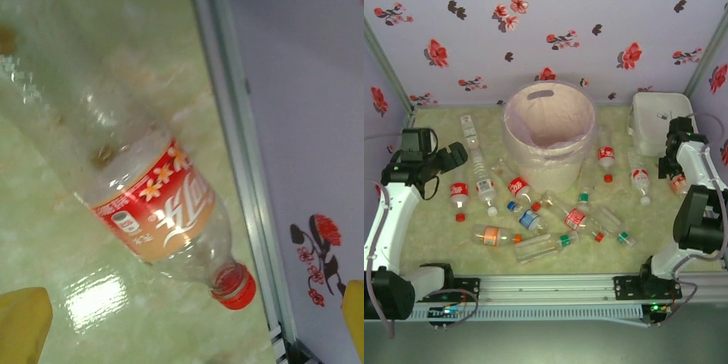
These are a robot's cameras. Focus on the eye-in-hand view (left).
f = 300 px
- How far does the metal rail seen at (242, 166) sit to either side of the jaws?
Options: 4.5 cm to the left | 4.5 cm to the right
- 4.5 cm to the right
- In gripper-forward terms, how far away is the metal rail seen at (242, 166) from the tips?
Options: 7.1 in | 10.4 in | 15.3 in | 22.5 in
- 7.1 in
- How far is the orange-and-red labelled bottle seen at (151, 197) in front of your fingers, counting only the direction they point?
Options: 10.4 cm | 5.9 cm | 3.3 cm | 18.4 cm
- 5.9 cm
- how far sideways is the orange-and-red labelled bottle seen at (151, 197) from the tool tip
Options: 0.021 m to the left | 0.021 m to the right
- 0.021 m to the left
